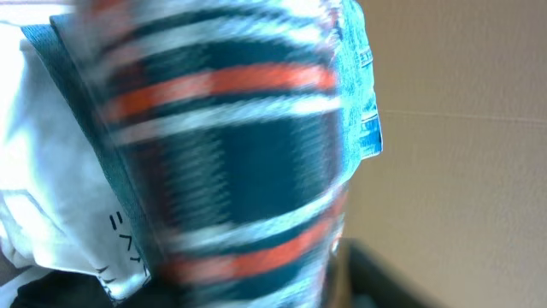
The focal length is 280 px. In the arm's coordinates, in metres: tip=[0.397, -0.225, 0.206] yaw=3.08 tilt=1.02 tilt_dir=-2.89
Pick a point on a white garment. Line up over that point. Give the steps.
White garment: pixel (61, 212)
Spot straight below the gripper: (96, 189)
Offset right in the image ≈ -0.016 m
Offset up in the image ≈ -0.010 m
Image right, in the arm's axes = (cos(yaw), sin(yaw)) = (cos(3.08), sin(3.08)) = (-0.998, 0.062)
Image up, in the arm's axes = (-sin(yaw), cos(yaw)) = (-0.062, -0.998)
Move = offset right * image right + offset up * image up = -0.016 * (-0.998, 0.062) + (-0.010) * (-0.062, -0.998) = (0.017, 0.009) m
New position = tip + move = (0.397, -0.225) + (0.017, 0.009) = (0.414, -0.216) m
Length of the move = sqrt(0.017^2 + 0.009^2) = 0.019 m
Lined up to begin with (within 0.02 m)? 0.019 < 0.02, so yes
